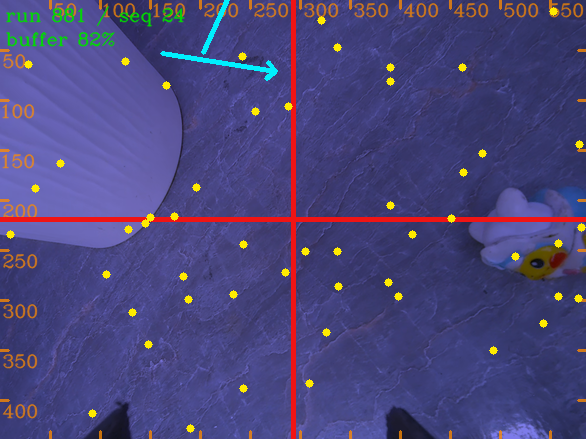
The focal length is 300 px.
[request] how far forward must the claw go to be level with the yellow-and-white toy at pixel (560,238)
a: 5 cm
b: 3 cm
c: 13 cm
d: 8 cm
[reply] d: 8 cm
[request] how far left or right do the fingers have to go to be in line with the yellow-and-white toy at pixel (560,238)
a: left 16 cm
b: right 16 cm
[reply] b: right 16 cm
